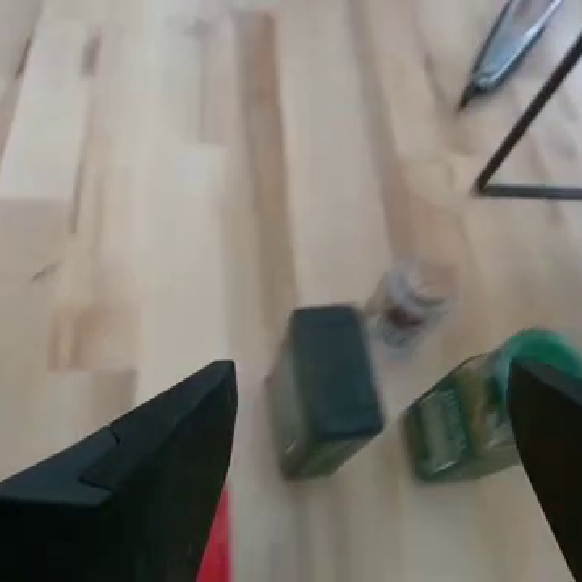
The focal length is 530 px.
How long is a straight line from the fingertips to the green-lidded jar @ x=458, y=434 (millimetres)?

The gap is 141 mm.

